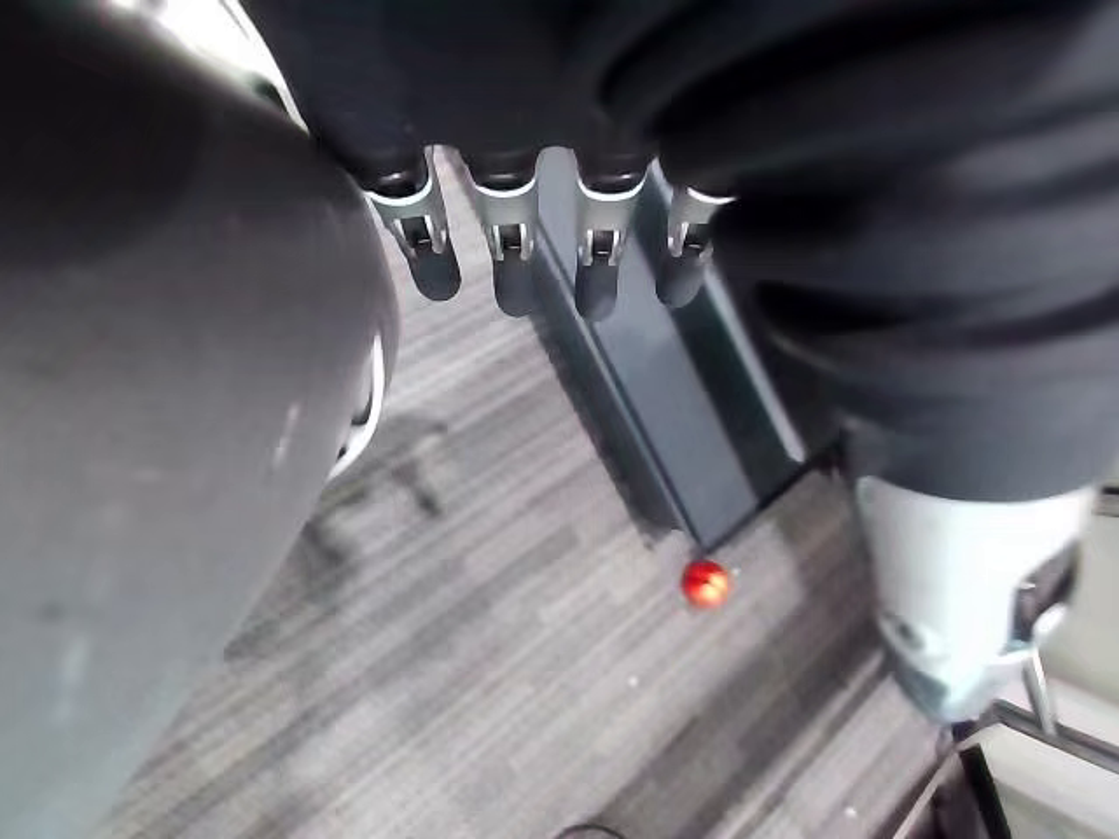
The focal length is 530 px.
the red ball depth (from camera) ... 0.70 meters
